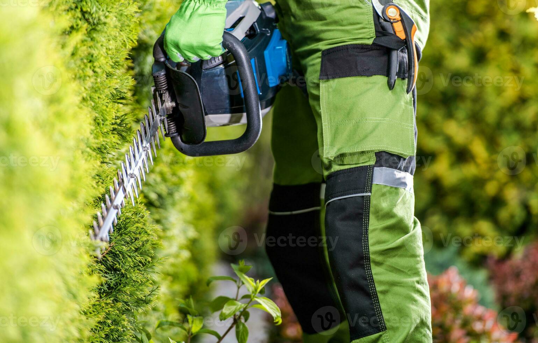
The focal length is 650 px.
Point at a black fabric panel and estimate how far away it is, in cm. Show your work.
Position in the image: (354, 254)
Endpoints: (344, 174), (362, 335)
Size in pixels = √((362 − 344)² + (335 − 174)²) = 162 px
Real size ≈ 26.0 cm
Depth = focal length × real size ÷ size in pixels = 650 × 26.0 ÷ 162 = 104.3 cm
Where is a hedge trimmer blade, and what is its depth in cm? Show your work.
Position in the image: (130, 172)
Endpoints: (96, 251), (159, 95)
Size in pixels = √((159 − 96)² + (251 − 95)²) = 168 px
Real size ≈ 26.4 cm
Depth = focal length × real size ÷ size in pixels = 650 × 26.4 ÷ 168 = 102.1 cm
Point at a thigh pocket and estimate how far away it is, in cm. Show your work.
Position in the image: (364, 107)
Endpoints: (324, 51), (404, 156)
Size in pixels = √((404 − 324)² + (156 − 51)²) = 132 px
Real size ≈ 21.6 cm
Depth = focal length × real size ÷ size in pixels = 650 × 21.6 ÷ 132 = 106.4 cm
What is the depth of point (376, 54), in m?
1.05
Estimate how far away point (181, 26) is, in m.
1.02
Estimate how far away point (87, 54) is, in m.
0.97
